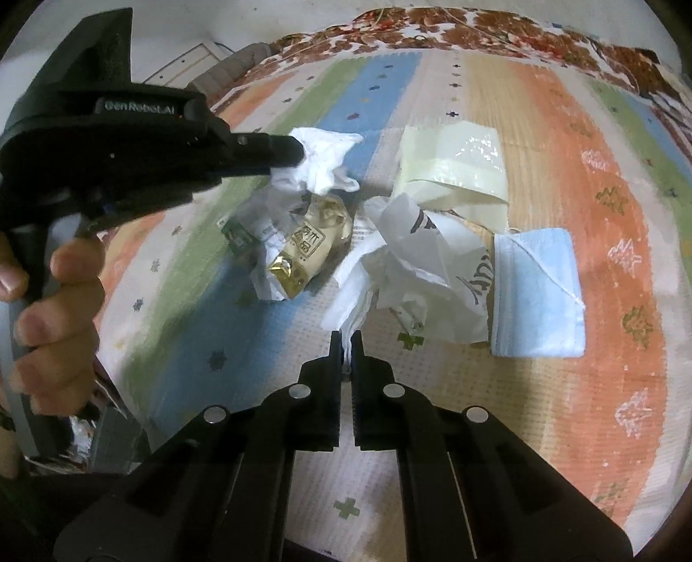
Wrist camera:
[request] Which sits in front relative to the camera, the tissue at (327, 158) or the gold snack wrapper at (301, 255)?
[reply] the tissue
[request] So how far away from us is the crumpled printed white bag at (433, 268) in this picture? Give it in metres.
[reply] 0.111 m
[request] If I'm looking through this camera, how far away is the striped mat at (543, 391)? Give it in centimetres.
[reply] 12.3 cm
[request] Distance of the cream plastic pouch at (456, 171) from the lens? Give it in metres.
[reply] 0.149 m
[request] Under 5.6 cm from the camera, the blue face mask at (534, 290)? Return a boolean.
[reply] false
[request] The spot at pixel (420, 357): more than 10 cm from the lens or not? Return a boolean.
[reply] true
